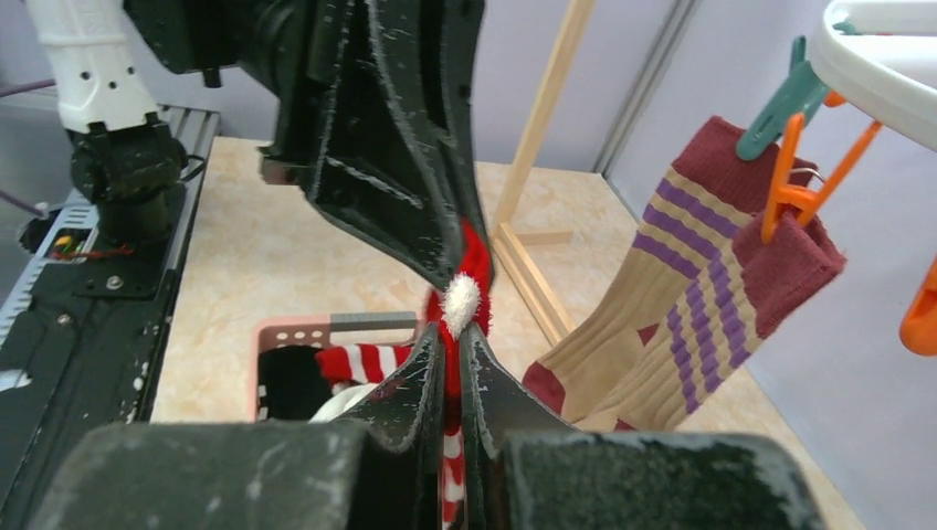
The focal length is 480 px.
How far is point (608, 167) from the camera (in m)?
0.994
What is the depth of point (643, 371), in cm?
30.2
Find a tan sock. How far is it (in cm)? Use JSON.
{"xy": [711, 193], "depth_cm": 30.2}
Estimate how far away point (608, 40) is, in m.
0.827
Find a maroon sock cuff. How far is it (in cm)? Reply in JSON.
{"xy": [791, 265], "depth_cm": 19.8}
